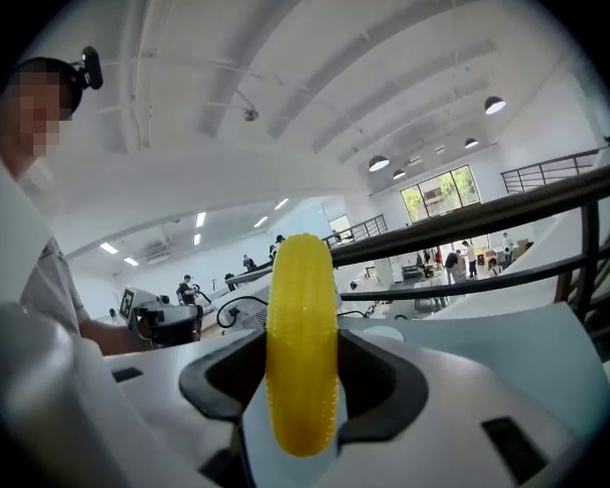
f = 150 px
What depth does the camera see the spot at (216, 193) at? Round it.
2.13 m.
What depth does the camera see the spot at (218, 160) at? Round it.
2.24 m.
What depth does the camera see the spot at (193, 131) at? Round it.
1.91 m.
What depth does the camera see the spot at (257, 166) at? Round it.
2.74 m.
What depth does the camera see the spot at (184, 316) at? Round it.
0.18 m.
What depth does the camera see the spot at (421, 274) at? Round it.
5.89 m.
